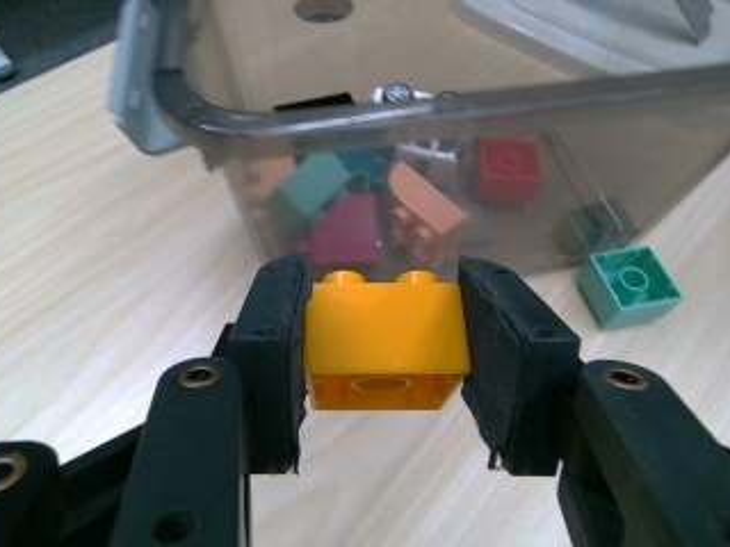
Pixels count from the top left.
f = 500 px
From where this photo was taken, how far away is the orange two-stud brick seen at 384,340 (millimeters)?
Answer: 94 mm
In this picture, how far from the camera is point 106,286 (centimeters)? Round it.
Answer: 26 cm
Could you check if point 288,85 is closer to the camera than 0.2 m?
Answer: no
